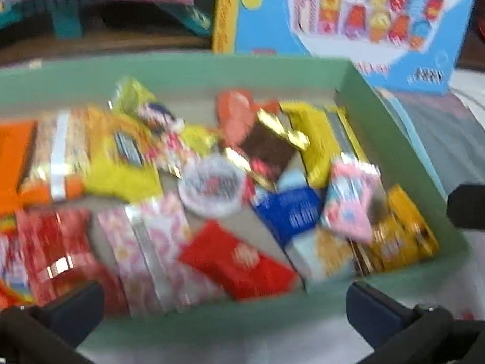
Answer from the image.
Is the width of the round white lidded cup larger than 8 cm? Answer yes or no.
No
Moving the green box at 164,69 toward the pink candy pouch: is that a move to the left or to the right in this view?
Right
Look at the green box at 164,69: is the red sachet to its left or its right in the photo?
Right
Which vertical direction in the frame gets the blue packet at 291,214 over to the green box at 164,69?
Up
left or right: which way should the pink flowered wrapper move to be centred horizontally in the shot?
Right
